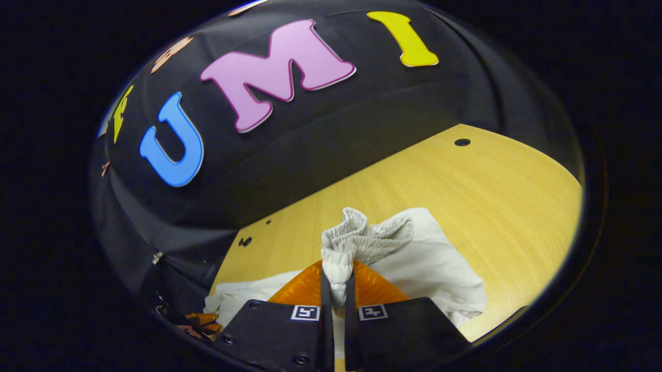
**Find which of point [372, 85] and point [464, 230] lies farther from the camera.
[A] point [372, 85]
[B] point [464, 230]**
[A] point [372, 85]

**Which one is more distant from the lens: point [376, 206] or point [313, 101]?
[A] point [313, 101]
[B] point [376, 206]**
[A] point [313, 101]

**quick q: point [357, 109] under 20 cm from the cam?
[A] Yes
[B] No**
[B] No

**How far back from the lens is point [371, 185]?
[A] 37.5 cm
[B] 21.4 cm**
[A] 37.5 cm

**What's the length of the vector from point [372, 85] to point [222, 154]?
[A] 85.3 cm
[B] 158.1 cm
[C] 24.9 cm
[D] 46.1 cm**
[D] 46.1 cm

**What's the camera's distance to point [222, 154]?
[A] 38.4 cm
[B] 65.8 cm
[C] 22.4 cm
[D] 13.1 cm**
[A] 38.4 cm

